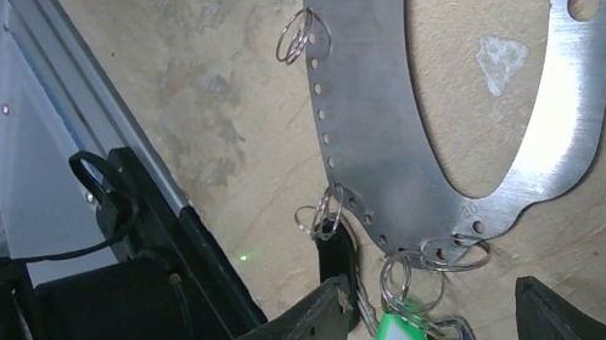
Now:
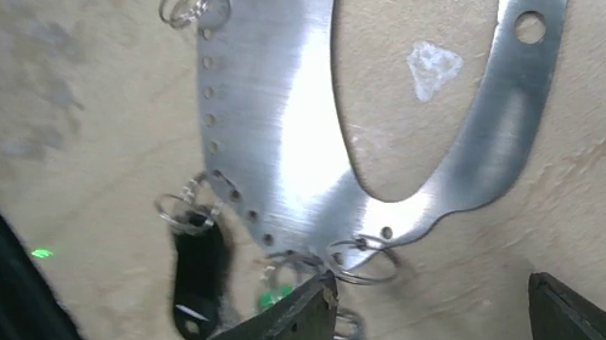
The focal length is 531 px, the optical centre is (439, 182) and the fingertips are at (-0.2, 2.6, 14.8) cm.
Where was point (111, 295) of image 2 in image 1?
[283, 292]
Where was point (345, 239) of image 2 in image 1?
[443, 236]
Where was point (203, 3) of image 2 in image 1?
[304, 38]
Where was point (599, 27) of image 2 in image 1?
out of view
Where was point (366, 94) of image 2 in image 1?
[446, 96]
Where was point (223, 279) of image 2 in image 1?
[357, 276]
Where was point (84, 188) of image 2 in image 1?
[254, 206]
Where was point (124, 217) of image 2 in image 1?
[283, 227]
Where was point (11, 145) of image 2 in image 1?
[207, 175]
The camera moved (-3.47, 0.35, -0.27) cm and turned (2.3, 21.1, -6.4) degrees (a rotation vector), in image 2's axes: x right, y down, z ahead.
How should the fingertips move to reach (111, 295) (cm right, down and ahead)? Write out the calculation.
In image 1: (283, 292)
Lens distortion: small
Without the rotation = (283, 292) rotated by (-2.3, -21.1, 6.4) degrees = (12, 306)
Parallax in x = 12 - 111 = -99 px
Pixels from centre = 12 - 439 = -427 px
Depth = (focal length * move right - pixels from centre * move ahead) / parallax = (531 * (-3.47) - (-427) * (-0.27)) / (-99) = (-1842.57 - 115.29) / (-99) = -1957.86 / (-99) = 19.8 cm
Right of the camera: about -12.4 cm
Down from the camera: about 4.3 cm
Offset = (right, down, depth) - fingertips = (-12.4, 4.3, 19.8) - (-0.2, 2.6, 14.8) = (-12.2, 1.7, 5.0) cm
Between the fingers? no
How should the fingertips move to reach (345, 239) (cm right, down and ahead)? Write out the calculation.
In image 1: (443, 236)
Lens distortion: small
Without the rotation = (443, 236) rotated by (-2.3, -21.1, 6.4) degrees = (231, 251)
Parallax in x = 231 - 345 = -114 px
Pixels from centre = 231 - 439 = -208 px
Depth = (focal length * move right - pixels from centre * move ahead) / parallax = (531 * (-3.47) - (-208) * (-0.27)) / (-114) = (-1842.57 - 56.16) / (-114) = -1898.73 / (-114) = 16.7 cm
Right of the camera = (x - centre x) * depth / focal length = (345 - 439) * 16.7 / 531 = -3.0 cm
Down from the camera = (y - centre y) * depth / focal length = (239 - 182) * 16.7 / 531 = 1.8 cm
Offset = (right, down, depth) - fingertips = (-3.0, 1.8, 16.7) - (-0.2, 2.6, 14.8) = (-2.8, -0.8, 1.9) cm
Between the fingers? no
